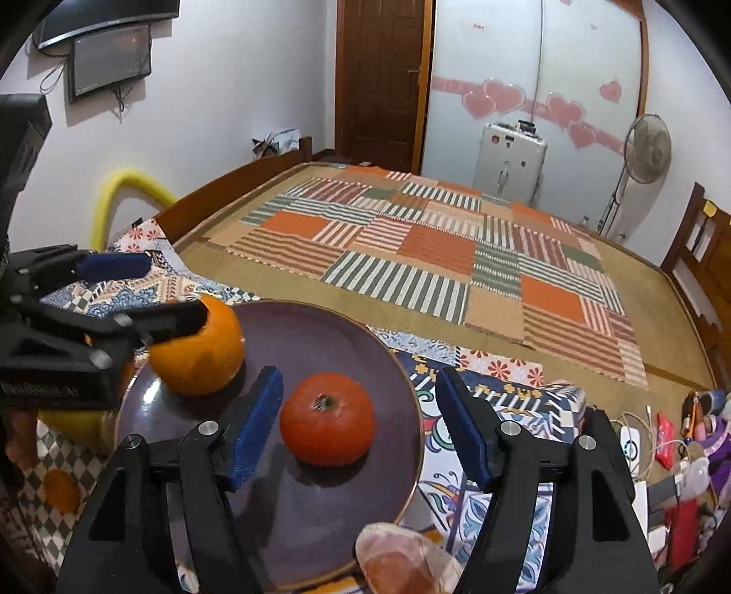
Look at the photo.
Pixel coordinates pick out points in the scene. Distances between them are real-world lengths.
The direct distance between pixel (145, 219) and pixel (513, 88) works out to 86.8 in.
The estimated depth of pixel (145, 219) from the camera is 41.0 in.
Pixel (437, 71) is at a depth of 51.3 in.
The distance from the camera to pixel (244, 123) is 56.2 in.
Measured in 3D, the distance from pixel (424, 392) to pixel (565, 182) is 78.0 in.
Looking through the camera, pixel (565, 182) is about 53.9 in away.
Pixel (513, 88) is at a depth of 46.0 in.
